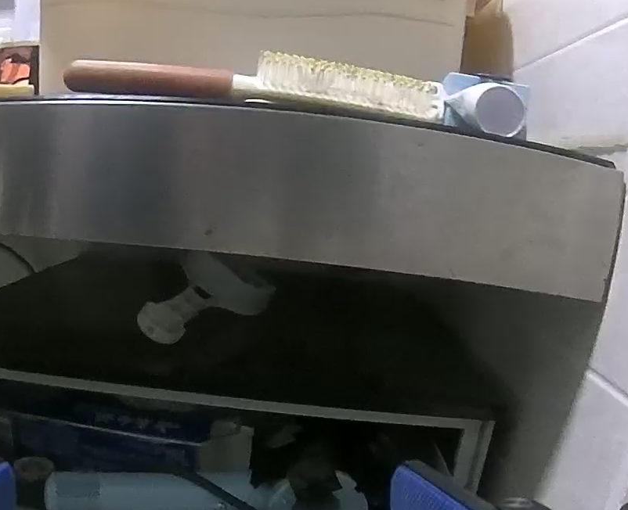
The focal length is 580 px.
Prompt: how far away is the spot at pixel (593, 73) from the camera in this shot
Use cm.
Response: The spot at pixel (593, 73) sits about 34.7 cm away.

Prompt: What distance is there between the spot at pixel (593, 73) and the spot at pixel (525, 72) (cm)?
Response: Just about 11.8 cm.

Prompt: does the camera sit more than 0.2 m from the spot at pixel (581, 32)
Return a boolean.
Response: true

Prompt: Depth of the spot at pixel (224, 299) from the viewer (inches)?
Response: Roughly 21.1 in.

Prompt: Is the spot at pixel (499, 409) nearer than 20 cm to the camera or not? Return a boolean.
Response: false

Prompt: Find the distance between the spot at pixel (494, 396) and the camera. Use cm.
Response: About 44.3 cm from the camera.

